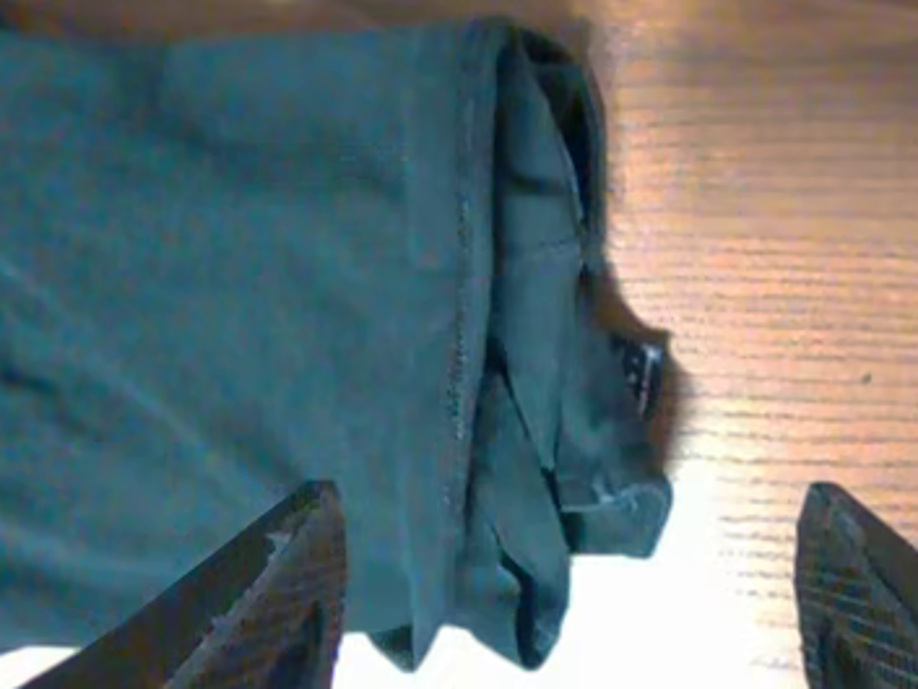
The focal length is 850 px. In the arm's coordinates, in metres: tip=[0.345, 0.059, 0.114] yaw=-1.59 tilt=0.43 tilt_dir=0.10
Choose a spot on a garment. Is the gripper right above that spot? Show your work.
Garment: pixel (167, 279)
Where the gripper would land: (597, 388)
Offset right in the image ~ -0.093 m
Offset up in the image ~ 0.025 m
Image right, in the arm's axes = (cos(yaw), sin(yaw)) = (cos(-1.59), sin(-1.59)) = (-0.019, -1.000)
Image up, in the arm's axes = (-sin(yaw), cos(yaw)) = (1.000, -0.019)
Move = offset right * image right + offset up * image up = -0.093 * (-0.019, -1.000) + 0.025 * (1.000, -0.019) = (0.027, 0.093) m
Target = tip + move = (0.345, 0.059) + (0.027, 0.093) = (0.372, 0.152) m
Distance to move = sqrt(0.027**2 + 0.093**2) = 0.097 m
Lined up (within 0.02 m)? 0.097 >= 0.02, so no
